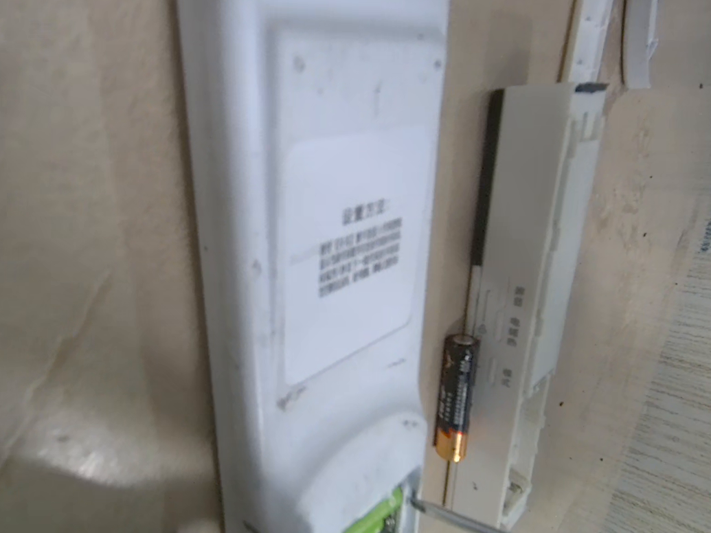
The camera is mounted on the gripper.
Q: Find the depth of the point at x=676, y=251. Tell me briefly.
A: Roughly 0.546 meters.
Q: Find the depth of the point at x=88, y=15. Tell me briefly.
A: Roughly 0.059 meters.
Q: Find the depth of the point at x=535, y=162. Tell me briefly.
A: Roughly 0.151 meters.
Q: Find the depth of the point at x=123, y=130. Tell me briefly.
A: Roughly 0.065 meters.
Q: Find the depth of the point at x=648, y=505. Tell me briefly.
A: Roughly 0.650 meters.
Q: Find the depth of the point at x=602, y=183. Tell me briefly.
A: Roughly 0.279 meters.
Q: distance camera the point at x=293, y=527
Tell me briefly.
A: Somewhere near 0.087 meters.
